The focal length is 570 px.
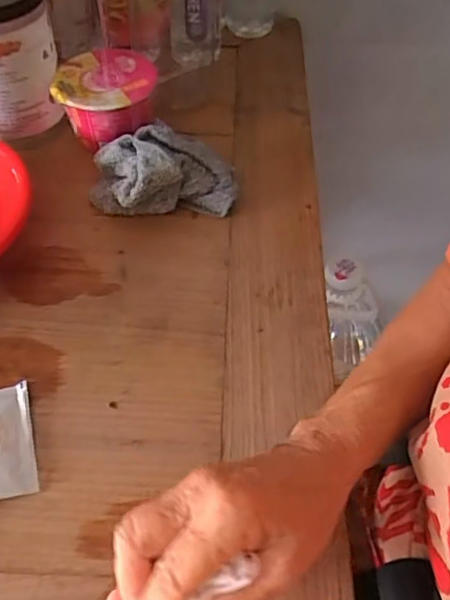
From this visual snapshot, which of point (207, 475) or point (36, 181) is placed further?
point (36, 181)

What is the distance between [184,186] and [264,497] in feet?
1.006

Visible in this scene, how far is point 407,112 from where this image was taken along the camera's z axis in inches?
37.15

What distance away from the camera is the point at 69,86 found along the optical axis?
51.5 centimetres

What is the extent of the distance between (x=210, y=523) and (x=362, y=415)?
0.341 feet

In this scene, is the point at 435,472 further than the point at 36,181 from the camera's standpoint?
No

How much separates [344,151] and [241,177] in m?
0.459

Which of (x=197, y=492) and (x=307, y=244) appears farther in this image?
(x=307, y=244)

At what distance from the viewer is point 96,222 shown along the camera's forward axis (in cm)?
51.1

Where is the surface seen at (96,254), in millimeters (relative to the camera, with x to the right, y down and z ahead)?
(-111, -39, 489)

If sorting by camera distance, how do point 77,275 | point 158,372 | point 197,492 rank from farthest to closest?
1. point 77,275
2. point 158,372
3. point 197,492

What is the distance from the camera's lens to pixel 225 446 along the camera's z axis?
405 millimetres

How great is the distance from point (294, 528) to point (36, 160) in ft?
1.387

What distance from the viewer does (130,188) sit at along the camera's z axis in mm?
482

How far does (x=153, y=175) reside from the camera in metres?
0.483

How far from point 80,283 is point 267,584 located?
27.8cm

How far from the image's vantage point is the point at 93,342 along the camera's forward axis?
443 mm

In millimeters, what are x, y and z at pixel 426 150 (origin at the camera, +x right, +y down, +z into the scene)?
(359, -269, 1016)

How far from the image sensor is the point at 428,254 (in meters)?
1.155

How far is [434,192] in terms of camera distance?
1.079m

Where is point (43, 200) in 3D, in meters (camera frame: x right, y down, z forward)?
(-0.167, -0.091, 0.516)

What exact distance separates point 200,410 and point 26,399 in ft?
0.406

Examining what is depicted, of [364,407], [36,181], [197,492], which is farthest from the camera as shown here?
[36,181]
